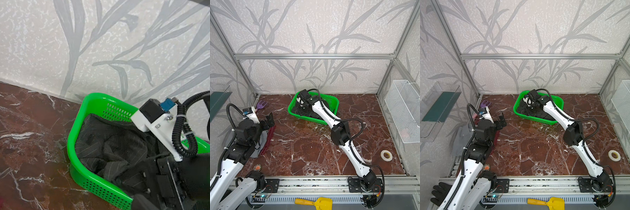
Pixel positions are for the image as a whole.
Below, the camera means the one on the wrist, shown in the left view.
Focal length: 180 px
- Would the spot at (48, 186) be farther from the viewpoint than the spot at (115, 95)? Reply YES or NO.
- NO
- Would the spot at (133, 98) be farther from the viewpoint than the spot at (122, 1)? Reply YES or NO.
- YES
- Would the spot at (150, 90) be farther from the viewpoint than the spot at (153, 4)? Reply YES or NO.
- YES
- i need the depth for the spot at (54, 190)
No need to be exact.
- 15 inches
